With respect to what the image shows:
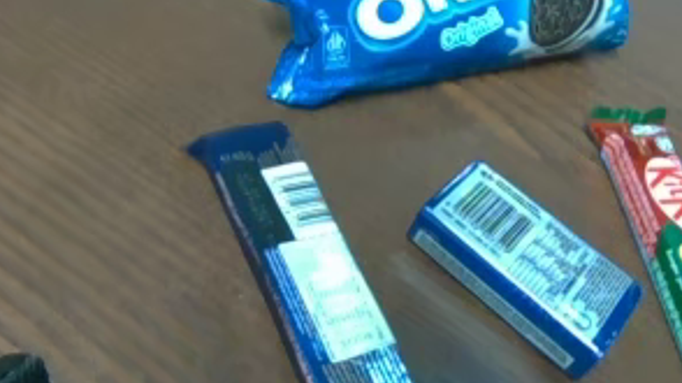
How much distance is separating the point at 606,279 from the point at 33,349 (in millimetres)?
182

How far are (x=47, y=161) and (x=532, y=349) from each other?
17.7 cm

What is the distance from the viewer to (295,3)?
0.286 metres

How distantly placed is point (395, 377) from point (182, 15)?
180mm

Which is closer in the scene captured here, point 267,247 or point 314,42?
point 267,247

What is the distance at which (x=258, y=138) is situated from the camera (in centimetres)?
26.7

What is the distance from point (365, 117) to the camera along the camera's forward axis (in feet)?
1.013

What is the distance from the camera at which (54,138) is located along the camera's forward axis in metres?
0.267

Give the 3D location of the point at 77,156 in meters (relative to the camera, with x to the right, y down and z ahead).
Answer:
(-0.090, -0.012, 0.265)

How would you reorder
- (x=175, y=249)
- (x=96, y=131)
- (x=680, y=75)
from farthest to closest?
(x=680, y=75), (x=96, y=131), (x=175, y=249)

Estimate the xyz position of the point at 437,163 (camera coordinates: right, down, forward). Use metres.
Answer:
(0.039, -0.012, 0.303)

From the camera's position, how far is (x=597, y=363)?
26.4cm

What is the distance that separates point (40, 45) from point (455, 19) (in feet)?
0.532

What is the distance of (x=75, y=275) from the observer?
240 mm

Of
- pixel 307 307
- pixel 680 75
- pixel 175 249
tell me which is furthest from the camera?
pixel 680 75

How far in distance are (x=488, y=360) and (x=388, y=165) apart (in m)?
0.084

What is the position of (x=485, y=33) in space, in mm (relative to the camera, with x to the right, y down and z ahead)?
(61, -67, 311)

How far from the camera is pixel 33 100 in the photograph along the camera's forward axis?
0.902 feet

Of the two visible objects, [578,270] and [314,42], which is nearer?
[578,270]

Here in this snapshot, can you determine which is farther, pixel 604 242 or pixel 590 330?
pixel 604 242

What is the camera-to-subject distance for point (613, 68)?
37.1cm

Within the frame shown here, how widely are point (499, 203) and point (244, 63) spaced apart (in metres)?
0.120

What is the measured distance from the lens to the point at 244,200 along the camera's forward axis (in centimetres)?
24.9
